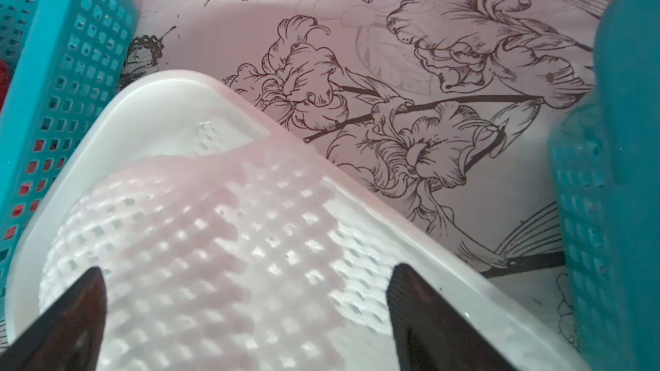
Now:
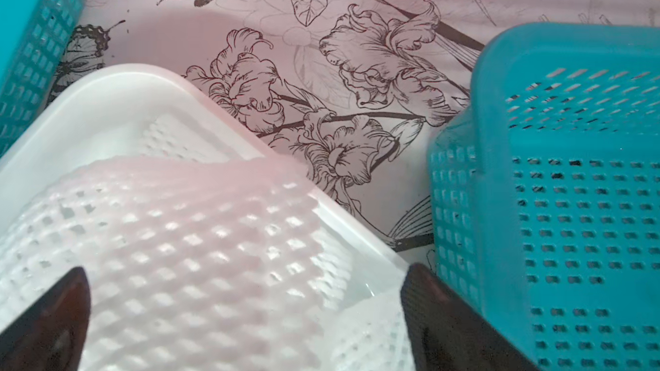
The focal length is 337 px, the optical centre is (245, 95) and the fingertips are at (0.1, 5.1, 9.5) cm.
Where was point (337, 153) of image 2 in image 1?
[418, 150]
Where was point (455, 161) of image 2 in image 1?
[590, 156]
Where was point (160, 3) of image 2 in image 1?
[208, 3]
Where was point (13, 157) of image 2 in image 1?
[71, 168]
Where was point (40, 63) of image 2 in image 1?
[97, 78]
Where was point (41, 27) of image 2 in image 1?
[89, 45]
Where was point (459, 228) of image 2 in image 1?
[598, 249]
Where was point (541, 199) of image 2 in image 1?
out of view
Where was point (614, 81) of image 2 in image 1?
out of view
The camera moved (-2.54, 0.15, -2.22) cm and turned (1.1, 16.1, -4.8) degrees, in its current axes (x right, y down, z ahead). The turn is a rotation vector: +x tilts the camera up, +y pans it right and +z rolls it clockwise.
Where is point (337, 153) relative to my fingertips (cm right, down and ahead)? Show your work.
Same point in image 1: (418, 150)
Lens distortion: small
With the camera's turn undone = (418, 150) rotated by (-1.1, -16.1, 4.8) degrees = (307, 161)
Disparity in x = 307 − 337 = -30 px
Pixels from centre = 307 − 245 = 62 px
Depth = (focal length × move right − pixels from centre × move ahead) ÷ disparity = (337 × (-2.54) − 62 × (-2.22)) ÷ (-30) = (-855.98 − (-137.64)) ÷ (-30) = -718.34 ÷ (-30) = 23.9 cm
Right of the camera ≈ 6.5 cm
Down from the camera ≈ 3.8 cm
Offset = (right, down, depth) − fingertips = (6.5, 3.8, 23.9) − (0.1, 5.1, 9.5) = (6.4, -1.3, 14.4) cm
Is that point where the fingertips would close? no
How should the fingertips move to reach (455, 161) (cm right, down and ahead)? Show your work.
Same point in image 1: (590, 156)
Lens distortion: small
With the camera's turn undone = (590, 156) rotated by (-1.1, -16.1, 4.8) degrees = (432, 170)
Disparity in x = 432 − 455 = -23 px
Pixels from centre = 432 − 245 = 187 px
Depth = (focal length × move right − pixels from centre × move ahead) ÷ disparity = (337 × (-2.54) − 187 × (-2.22)) ÷ (-23) = (-855.98 − (-415.14)) ÷ (-23) = -440.84 ÷ (-23) = 19.2 cm
Right of the camera ≈ 12.0 cm
Down from the camera ≈ 3.6 cm
Offset = (right, down, depth) − fingertips = (12.0, 3.6, 19.2) − (0.1, 5.1, 9.5) = (11.9, -1.5, 9.7) cm
Is that point where the fingertips would close? no
